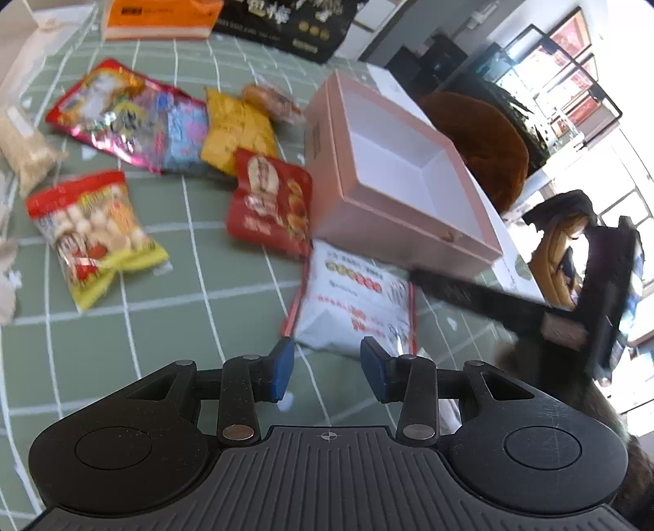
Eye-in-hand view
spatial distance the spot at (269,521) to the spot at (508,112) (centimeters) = 232
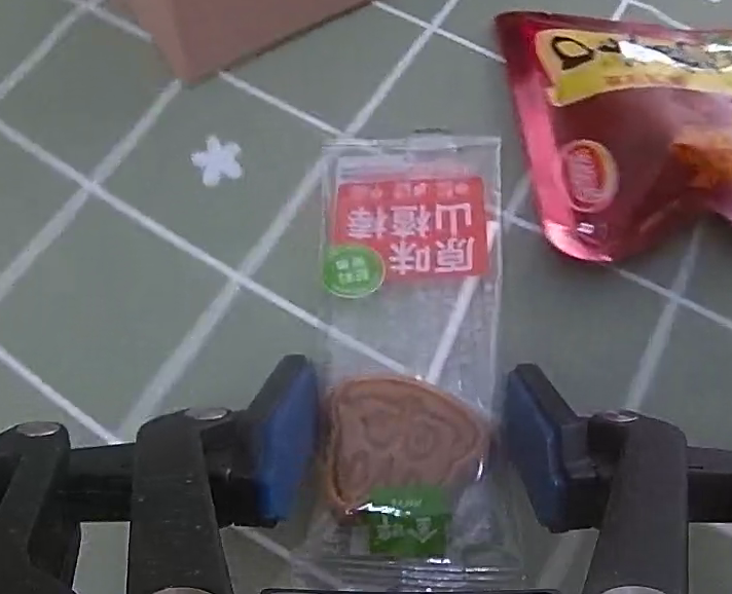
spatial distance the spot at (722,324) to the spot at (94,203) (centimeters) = 17
